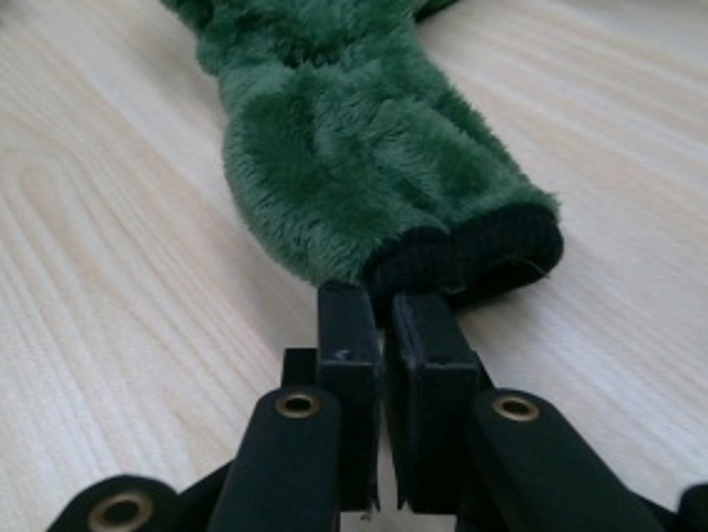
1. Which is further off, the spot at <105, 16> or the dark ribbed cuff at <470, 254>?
spot at <105, 16>
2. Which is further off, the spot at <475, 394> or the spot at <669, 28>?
spot at <669, 28>
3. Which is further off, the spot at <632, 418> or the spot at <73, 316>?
spot at <73, 316>
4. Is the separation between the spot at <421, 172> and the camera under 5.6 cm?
No.
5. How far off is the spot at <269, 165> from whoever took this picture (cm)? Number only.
10.7
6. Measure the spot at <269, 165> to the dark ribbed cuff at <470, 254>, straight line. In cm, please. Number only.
4.3
